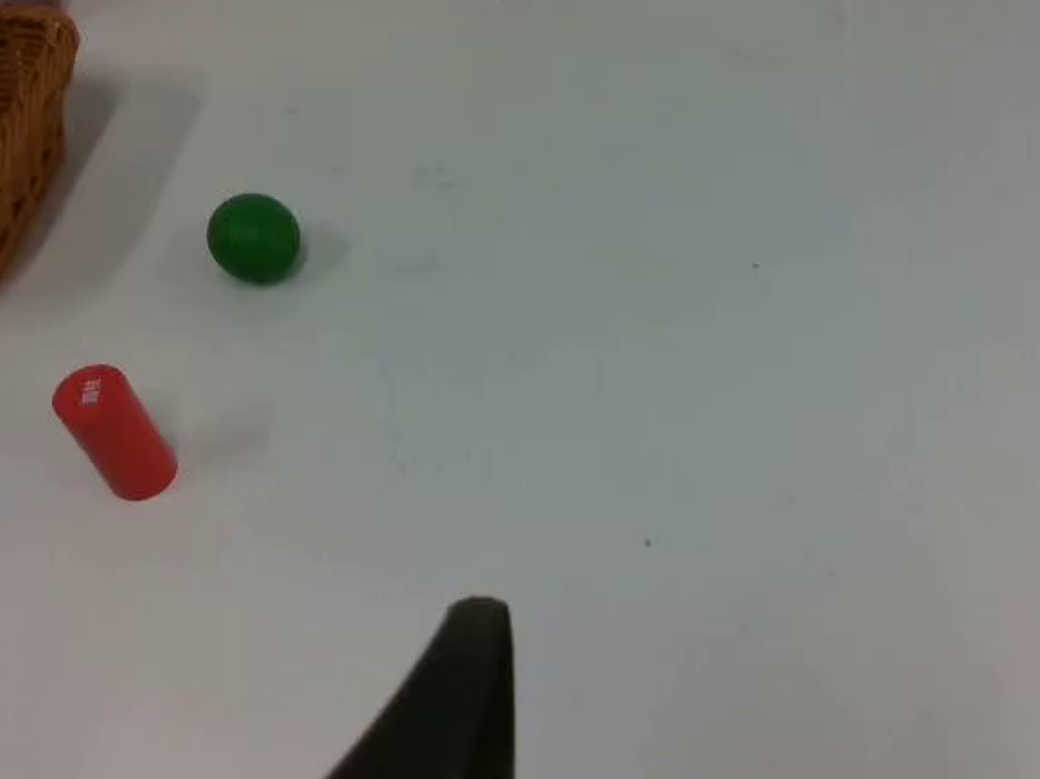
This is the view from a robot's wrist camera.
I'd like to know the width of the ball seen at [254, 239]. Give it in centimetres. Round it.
About 4 centimetres.
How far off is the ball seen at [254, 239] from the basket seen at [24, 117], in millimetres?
Straight line: 140 millimetres.
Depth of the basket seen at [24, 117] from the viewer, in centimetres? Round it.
Its depth is about 56 centimetres.
